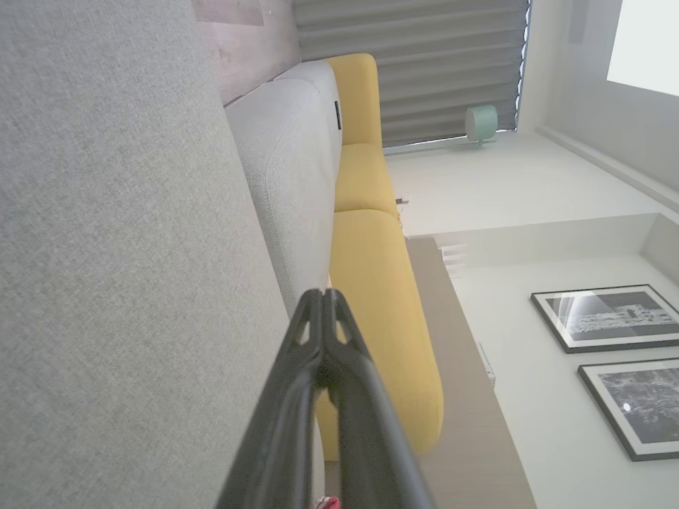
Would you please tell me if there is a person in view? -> No, there is no person in view.
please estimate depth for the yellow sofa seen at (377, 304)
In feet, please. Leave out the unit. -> 3.7
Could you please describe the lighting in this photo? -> Bright and slightly washed out
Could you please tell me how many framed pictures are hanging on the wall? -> There are two framed pictures on the wall.
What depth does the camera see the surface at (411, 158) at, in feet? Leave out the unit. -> 11.1
